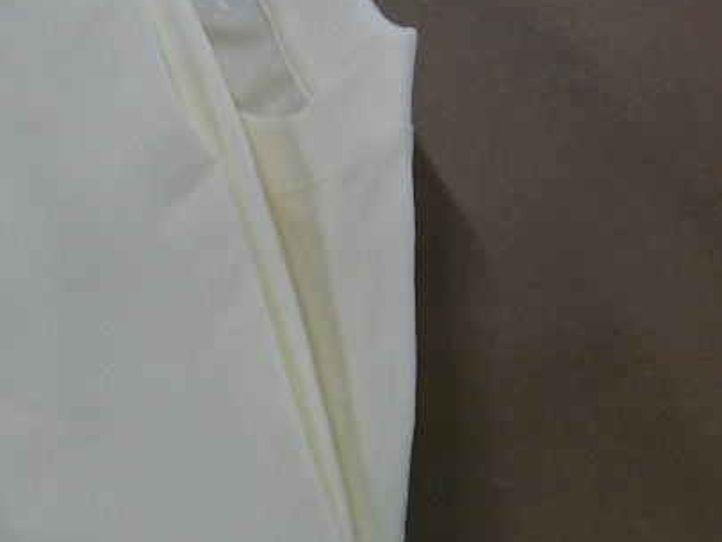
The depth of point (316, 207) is 0.211 metres.
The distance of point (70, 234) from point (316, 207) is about 0.081 metres.
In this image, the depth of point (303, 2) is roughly 0.230 metres.
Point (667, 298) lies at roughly 0.213 metres from the camera.
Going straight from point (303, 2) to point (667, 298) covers 0.125 metres.
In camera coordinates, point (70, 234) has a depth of 0.241 metres.
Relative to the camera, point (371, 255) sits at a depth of 0.201 metres.
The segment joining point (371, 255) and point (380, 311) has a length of 0.014 metres.
